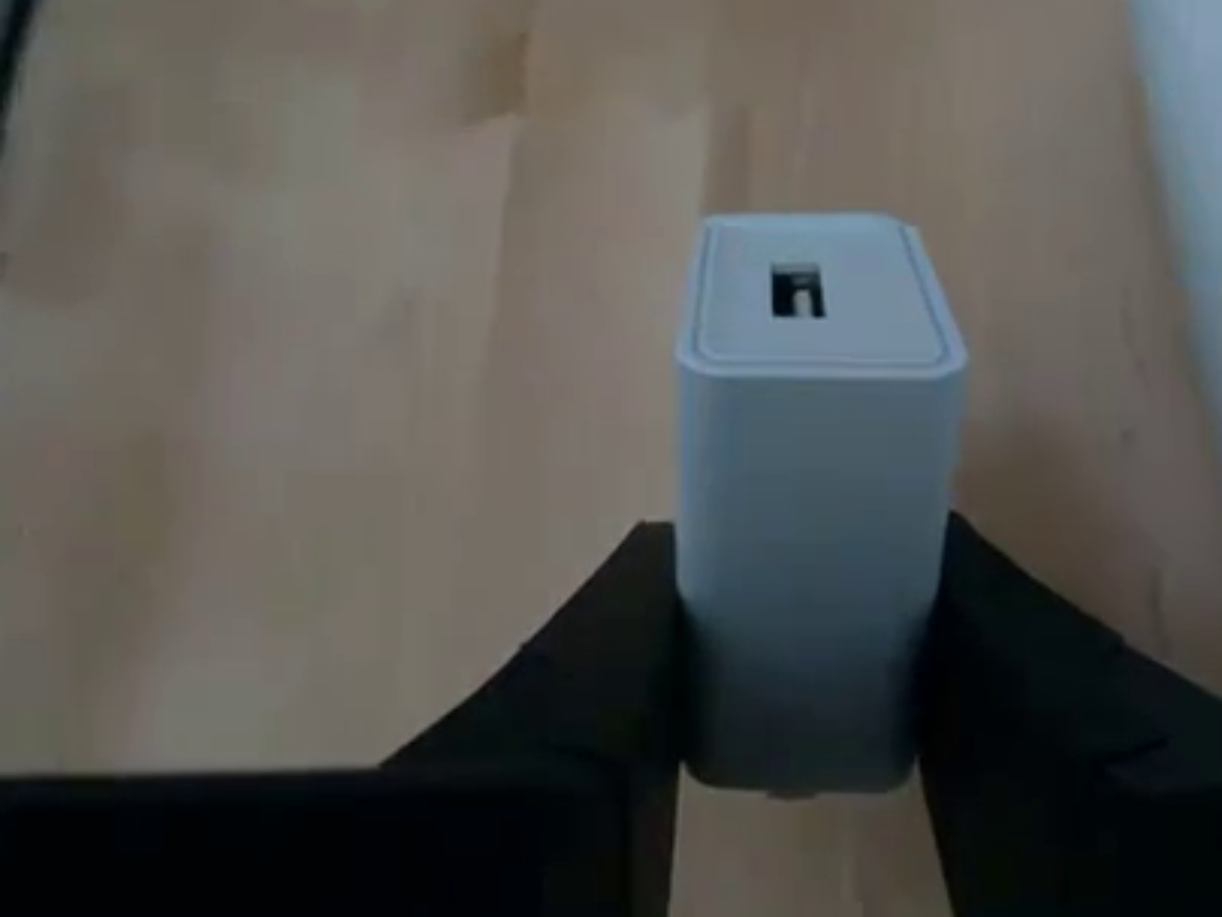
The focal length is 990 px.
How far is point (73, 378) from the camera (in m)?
0.237
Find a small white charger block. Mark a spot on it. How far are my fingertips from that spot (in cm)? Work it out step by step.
Where the fingertips would meet: pixel (801, 556), depth ≈ 10.9 cm
Small white charger block: pixel (825, 357), depth ≈ 7.5 cm
Ahead = object depth - fingertip depth = 7.5 - 10.9 = -3.4 cm
Right of the fingertips ≈ -0.2 cm
Down from the fingertips ≈ -2.1 cm
Distance = sqrt(ahead^2 + right^2 + down^2) = sqrt((-3.4)^2 + (-0.2)^2 + (-2.1)^2) = 4.0 cm
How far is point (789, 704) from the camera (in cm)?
8.5
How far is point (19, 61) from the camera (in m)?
0.300
